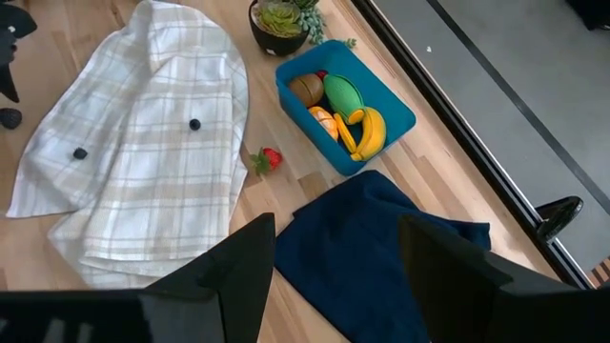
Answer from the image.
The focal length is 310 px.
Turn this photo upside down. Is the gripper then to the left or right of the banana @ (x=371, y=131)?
right
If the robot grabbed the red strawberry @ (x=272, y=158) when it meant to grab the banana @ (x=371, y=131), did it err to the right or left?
left
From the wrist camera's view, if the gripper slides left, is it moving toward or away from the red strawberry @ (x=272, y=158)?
toward
